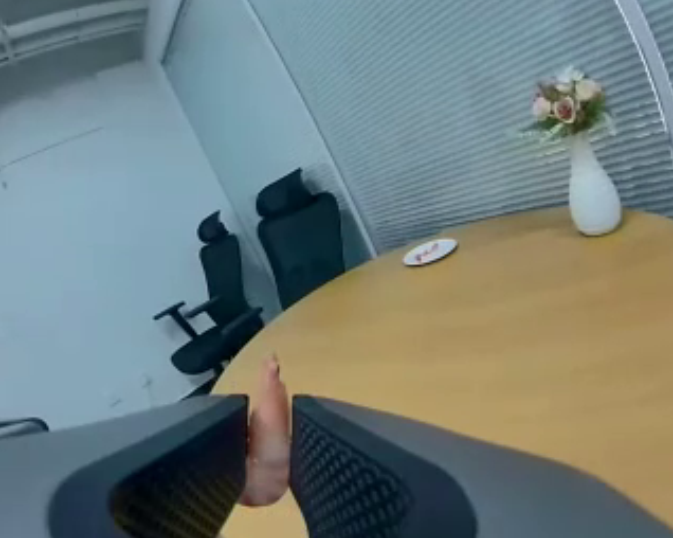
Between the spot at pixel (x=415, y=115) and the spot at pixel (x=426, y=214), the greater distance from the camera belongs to the spot at pixel (x=426, y=214).
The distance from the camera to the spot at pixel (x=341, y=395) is 512mm.
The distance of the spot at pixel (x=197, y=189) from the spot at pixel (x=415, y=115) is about 1700mm.
